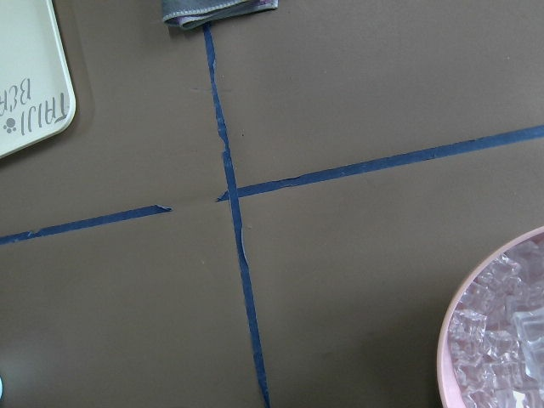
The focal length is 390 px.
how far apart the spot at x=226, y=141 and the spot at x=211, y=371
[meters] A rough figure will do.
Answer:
It's about 0.24 meters.
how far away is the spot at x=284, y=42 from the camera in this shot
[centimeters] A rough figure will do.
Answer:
40 centimeters or so.
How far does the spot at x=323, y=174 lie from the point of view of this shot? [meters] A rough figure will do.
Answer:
The spot at x=323, y=174 sits about 0.38 meters away.
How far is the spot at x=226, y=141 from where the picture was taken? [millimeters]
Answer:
The spot at x=226, y=141 sits about 412 millimeters away.
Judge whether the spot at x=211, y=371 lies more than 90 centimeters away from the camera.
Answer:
No
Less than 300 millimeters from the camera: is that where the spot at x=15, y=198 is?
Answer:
No
